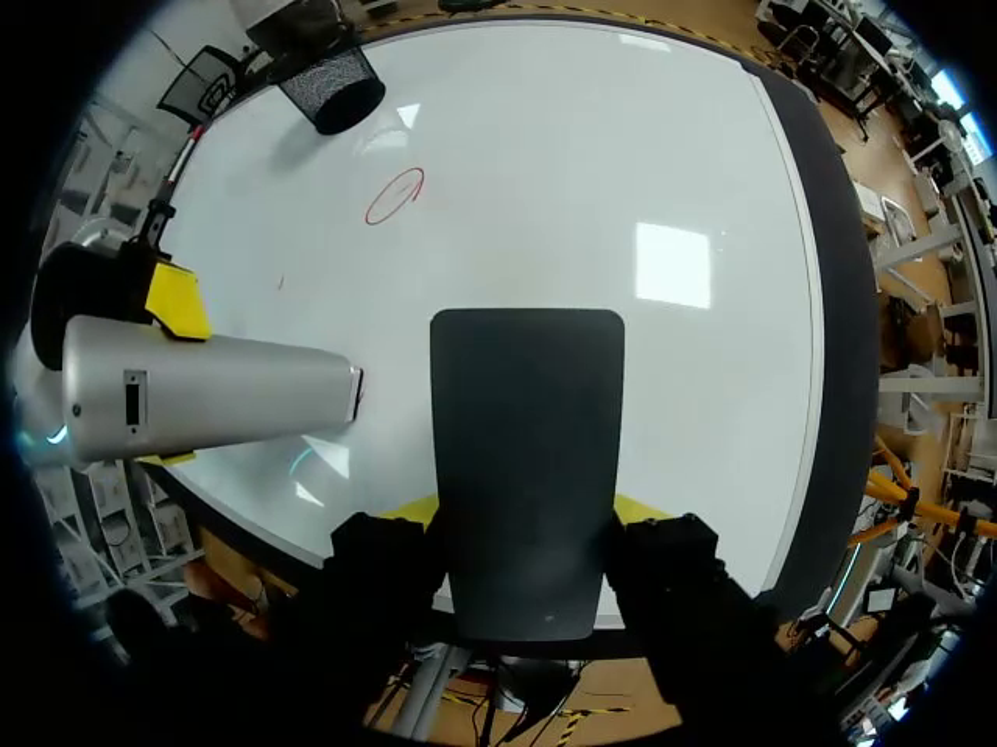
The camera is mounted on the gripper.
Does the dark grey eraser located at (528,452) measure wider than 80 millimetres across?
no
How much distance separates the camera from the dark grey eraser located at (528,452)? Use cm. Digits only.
8.7
